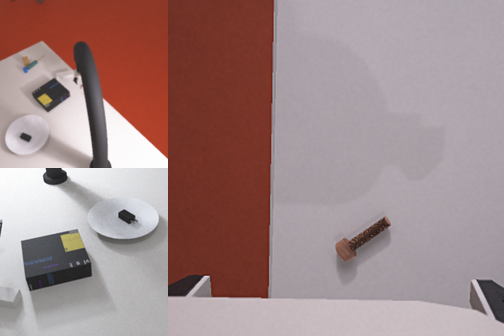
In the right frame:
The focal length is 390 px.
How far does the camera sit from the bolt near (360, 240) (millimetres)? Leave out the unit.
166
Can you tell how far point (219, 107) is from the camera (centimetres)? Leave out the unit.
115
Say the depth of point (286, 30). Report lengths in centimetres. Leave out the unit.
16
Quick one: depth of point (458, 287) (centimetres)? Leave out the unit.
17
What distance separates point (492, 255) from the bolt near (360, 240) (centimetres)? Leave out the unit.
6
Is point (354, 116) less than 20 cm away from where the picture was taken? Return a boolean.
true
